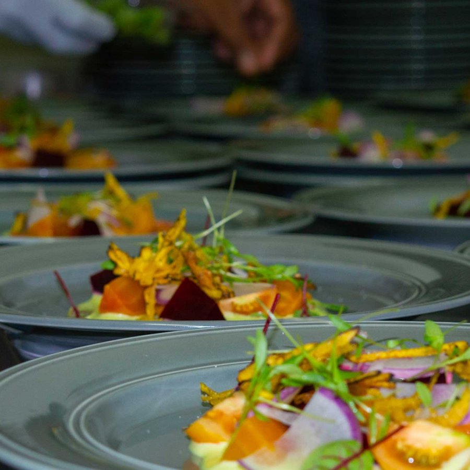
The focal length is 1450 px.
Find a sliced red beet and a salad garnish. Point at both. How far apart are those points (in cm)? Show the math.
Sliced red beet: at (191, 304), depth: about 77.2 cm
Salad garnish: at (197, 281), depth: about 81.4 cm
Offset in the image plane: about 1.1 cm
Depth offset = 81.4 - 77.2 = 4.2 cm
Distance = sqrt(offset in the image plane^2 + depth offset^2) = sqrt(1.1^2 + 4.2^2) = 4.3 cm
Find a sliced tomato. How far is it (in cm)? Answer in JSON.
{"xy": [254, 437], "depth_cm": 61.1}
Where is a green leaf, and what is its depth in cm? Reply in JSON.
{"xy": [260, 349], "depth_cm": 62.3}
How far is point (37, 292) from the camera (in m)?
0.851
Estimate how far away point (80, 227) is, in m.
1.013
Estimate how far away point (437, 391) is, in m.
0.637
